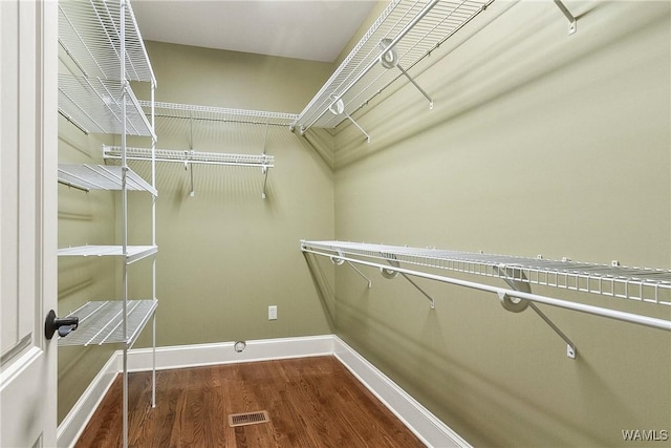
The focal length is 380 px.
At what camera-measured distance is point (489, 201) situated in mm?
1423

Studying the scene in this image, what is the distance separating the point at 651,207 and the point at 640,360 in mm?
375

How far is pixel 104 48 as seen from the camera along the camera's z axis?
1892mm

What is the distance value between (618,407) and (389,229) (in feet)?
4.52

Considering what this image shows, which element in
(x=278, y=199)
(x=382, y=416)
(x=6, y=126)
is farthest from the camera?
(x=278, y=199)

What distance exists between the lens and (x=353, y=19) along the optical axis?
252cm

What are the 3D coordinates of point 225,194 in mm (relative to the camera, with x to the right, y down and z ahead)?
(-852, -228, 2922)

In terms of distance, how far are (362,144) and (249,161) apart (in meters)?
0.92

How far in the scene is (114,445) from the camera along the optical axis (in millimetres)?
1823

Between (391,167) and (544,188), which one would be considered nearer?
(544,188)

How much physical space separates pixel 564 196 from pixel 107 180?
1876 mm

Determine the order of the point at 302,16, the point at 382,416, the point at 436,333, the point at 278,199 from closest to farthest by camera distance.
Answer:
the point at 436,333 < the point at 382,416 < the point at 302,16 < the point at 278,199

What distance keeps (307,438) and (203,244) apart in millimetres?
1592

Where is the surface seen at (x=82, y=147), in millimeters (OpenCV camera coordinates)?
(-1370, -414, 2033)

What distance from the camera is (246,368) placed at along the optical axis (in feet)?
9.05

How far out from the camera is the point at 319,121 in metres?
2.93

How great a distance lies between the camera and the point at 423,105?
6.03 feet

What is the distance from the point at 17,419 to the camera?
58 centimetres

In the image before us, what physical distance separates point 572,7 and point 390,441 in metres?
1.88

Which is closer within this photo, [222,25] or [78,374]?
[78,374]

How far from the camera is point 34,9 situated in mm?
647

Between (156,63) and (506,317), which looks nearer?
(506,317)

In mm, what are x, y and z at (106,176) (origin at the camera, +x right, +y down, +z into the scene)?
(-951, -196, 1561)
